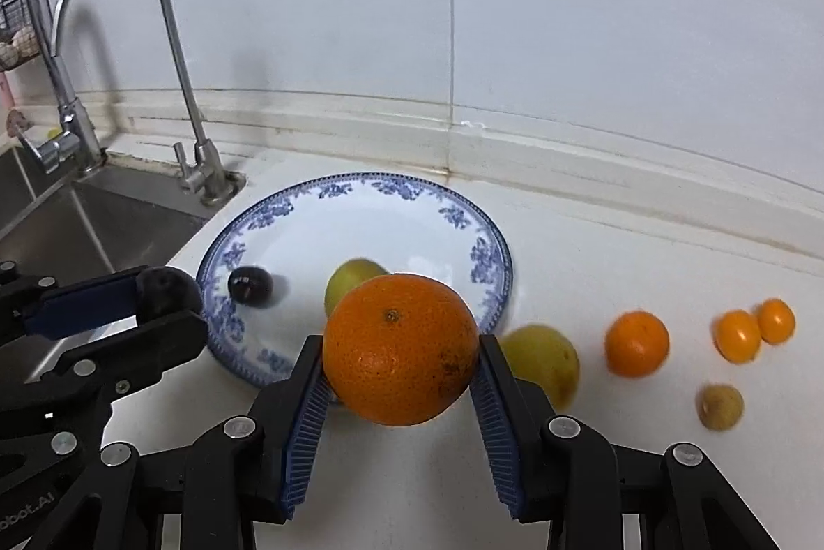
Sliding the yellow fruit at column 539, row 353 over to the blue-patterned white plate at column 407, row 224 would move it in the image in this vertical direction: up.
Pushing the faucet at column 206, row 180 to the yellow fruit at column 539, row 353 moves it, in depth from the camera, closer
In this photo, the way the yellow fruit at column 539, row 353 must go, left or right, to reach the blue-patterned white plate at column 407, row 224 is left.
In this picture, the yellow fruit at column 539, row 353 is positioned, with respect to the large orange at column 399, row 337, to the right.
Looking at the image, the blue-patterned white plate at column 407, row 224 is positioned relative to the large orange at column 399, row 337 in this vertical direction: up.
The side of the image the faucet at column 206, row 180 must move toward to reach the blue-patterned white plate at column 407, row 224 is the right.
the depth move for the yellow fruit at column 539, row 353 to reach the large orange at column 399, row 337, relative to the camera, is closer
